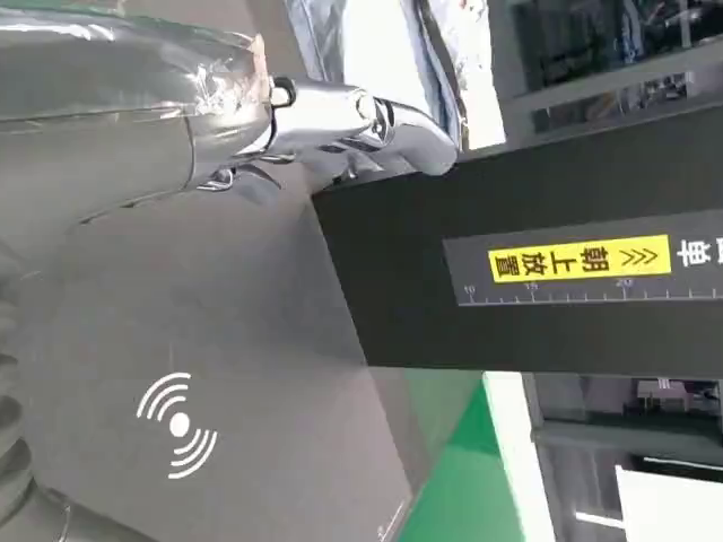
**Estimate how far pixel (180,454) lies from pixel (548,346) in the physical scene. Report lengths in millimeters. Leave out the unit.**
214

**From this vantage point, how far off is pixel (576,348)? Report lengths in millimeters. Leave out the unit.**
289

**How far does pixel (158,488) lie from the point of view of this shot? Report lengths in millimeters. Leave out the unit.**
225

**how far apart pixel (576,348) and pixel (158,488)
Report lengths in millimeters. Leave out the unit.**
236

